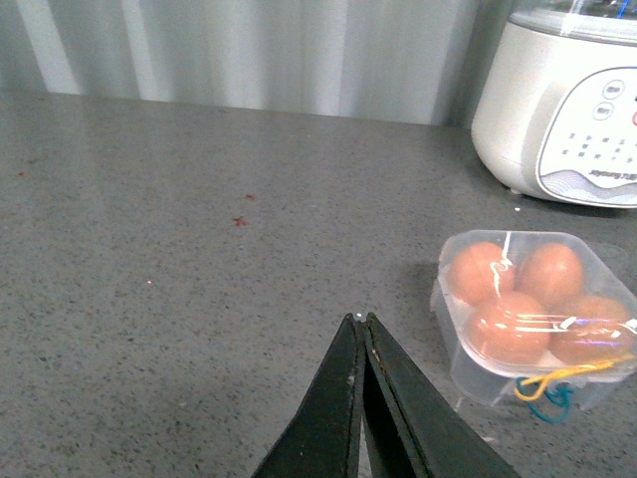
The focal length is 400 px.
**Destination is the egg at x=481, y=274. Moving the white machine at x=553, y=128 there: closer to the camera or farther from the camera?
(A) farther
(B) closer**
(B)

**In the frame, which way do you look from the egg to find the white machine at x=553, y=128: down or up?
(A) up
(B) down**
(A)

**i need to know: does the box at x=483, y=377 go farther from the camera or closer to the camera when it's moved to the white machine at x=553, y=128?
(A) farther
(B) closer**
(A)

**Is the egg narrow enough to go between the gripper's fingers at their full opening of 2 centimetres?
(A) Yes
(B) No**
(B)

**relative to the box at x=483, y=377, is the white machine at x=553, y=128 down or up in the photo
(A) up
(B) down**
(A)

